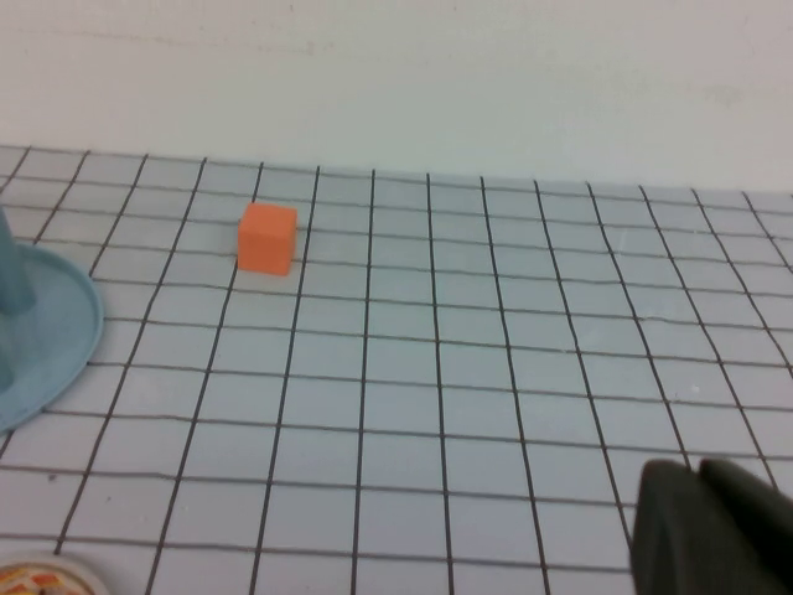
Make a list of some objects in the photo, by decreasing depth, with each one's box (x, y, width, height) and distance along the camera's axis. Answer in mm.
- orange cube: [238, 203, 59, 73]; 517 mm
- blue plate: [0, 244, 104, 190]; 457 mm

